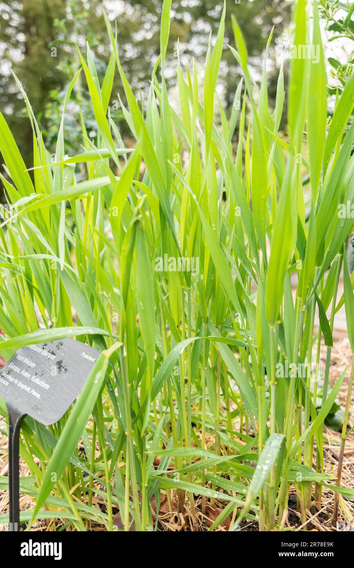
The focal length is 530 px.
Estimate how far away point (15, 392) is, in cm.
63.9
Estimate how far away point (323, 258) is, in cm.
65.9
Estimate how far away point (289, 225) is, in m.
0.521
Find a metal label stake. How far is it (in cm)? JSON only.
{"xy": [14, 466], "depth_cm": 62.7}
